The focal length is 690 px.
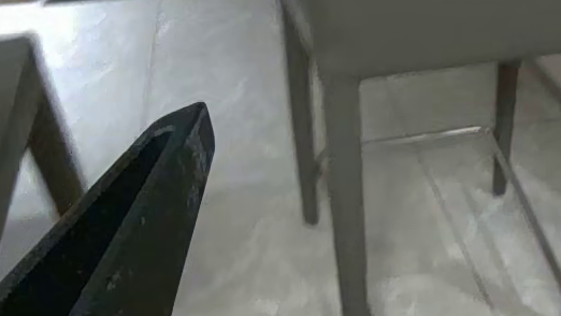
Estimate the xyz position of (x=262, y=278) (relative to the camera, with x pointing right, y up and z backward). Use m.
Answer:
(-0.024, -0.209, -1.244)

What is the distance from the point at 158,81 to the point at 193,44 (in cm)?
21.7

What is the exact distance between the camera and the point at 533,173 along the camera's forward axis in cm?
137.9

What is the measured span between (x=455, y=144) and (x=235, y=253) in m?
0.531

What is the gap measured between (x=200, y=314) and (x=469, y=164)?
0.618m

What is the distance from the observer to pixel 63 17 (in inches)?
90.60

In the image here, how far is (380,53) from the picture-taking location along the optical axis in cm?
71.0

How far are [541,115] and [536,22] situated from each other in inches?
36.01

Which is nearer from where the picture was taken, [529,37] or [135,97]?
[529,37]

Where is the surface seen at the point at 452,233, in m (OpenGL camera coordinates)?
(0.321, -0.142, -1.265)

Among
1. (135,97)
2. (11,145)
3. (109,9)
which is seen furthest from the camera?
(109,9)

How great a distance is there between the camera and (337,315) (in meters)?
1.152

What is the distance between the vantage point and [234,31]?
6.902ft

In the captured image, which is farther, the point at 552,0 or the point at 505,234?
the point at 505,234

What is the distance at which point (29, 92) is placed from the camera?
0.728 meters

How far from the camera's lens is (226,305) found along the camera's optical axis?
3.965 feet

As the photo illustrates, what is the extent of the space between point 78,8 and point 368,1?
72.77 inches

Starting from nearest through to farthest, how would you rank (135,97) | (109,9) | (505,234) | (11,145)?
(11,145), (505,234), (135,97), (109,9)

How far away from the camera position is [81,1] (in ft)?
7.844

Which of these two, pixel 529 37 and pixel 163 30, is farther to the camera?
pixel 163 30

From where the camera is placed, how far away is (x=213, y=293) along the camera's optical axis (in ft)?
4.042

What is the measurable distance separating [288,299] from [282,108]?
0.637m

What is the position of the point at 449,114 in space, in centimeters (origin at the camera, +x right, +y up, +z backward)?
(40.2, 10.4, -161.5)
